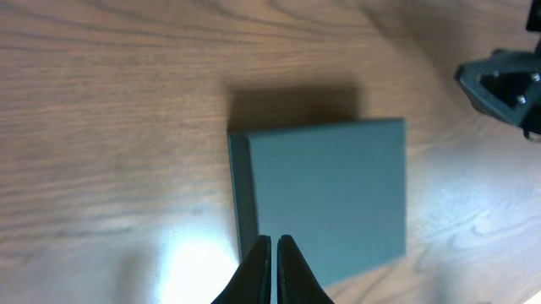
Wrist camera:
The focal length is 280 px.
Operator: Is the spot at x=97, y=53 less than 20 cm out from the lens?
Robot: no
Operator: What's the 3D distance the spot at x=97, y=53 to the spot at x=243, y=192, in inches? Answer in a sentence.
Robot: The distance separating the spot at x=97, y=53 and the spot at x=243, y=192 is roughly 8.0 in.
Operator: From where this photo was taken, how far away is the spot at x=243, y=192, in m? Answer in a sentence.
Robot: In this image, the depth of the spot at x=243, y=192 is roughly 0.302 m.
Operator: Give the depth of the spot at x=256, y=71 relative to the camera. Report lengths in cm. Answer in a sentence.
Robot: Along the camera's viewing axis, the spot at x=256, y=71 is 34.0 cm out.
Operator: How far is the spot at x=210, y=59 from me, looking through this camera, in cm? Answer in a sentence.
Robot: The estimated depth of the spot at x=210, y=59 from the camera is 31.7 cm.
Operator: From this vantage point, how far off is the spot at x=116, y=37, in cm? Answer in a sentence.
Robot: Relative to the camera, the spot at x=116, y=37 sits at a depth of 27.6 cm.
